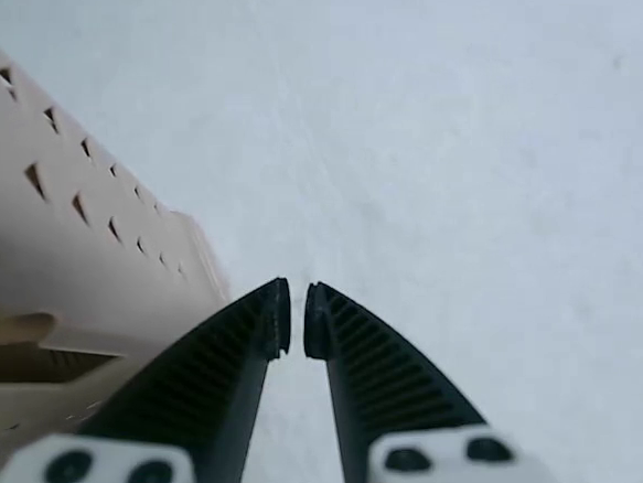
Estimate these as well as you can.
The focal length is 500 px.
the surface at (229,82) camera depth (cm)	25.5
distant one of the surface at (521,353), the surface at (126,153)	surface at (126,153)
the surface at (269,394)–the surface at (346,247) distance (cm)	7.0
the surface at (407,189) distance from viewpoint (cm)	22.7
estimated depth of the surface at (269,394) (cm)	20.7
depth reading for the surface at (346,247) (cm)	22.2
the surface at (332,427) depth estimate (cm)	20.0
